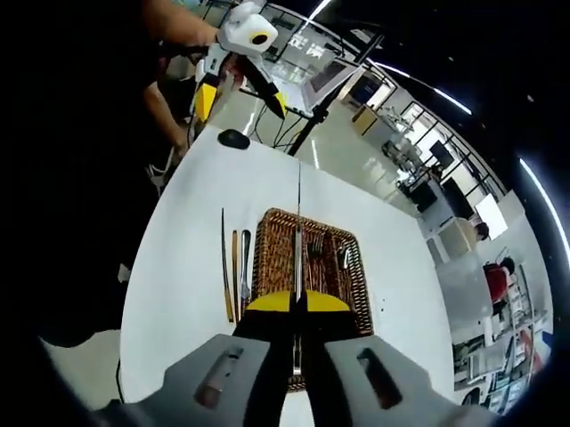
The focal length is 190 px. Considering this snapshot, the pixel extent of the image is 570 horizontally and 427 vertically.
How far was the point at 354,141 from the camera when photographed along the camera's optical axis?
407.8 centimetres

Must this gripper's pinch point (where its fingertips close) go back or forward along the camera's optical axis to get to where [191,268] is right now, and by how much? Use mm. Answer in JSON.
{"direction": "forward", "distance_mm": 151}

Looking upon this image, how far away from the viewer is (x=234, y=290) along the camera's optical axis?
0.30 metres

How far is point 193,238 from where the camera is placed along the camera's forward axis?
31.1cm

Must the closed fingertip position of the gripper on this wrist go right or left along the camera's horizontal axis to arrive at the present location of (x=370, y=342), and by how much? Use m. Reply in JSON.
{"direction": "right", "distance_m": 0.017}

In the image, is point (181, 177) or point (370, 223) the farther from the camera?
point (370, 223)

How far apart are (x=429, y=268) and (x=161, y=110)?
53.23 inches

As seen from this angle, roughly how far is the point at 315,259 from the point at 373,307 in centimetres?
22.5

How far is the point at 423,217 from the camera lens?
12.192ft

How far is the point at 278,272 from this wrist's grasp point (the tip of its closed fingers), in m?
0.25

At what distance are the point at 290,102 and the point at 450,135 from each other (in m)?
6.21

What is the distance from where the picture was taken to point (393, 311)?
45.6cm

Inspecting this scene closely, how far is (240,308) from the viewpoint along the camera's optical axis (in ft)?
0.93

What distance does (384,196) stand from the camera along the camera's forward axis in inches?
124.69

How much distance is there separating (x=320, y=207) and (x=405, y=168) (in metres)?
5.60

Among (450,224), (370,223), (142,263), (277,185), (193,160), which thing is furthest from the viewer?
(450,224)

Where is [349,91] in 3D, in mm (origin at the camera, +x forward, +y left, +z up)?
(5372, -1848, 4018)

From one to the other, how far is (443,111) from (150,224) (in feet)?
22.66

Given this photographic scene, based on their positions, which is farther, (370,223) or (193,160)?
(370,223)

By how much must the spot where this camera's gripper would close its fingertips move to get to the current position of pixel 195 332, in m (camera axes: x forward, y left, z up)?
(0.089, 0.169, -0.140)

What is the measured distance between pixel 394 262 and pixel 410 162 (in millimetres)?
5493

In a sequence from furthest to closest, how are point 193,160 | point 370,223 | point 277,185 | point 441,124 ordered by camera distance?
point 441,124
point 370,223
point 277,185
point 193,160

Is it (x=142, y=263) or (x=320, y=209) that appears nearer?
(x=142, y=263)

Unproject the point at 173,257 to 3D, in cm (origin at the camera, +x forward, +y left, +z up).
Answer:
(26.9, 21.3, -8.6)

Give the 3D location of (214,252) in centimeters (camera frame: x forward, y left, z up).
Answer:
(31.9, 15.1, -8.2)

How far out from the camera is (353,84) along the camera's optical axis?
5.22 metres

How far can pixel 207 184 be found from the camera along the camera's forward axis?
15.61 inches
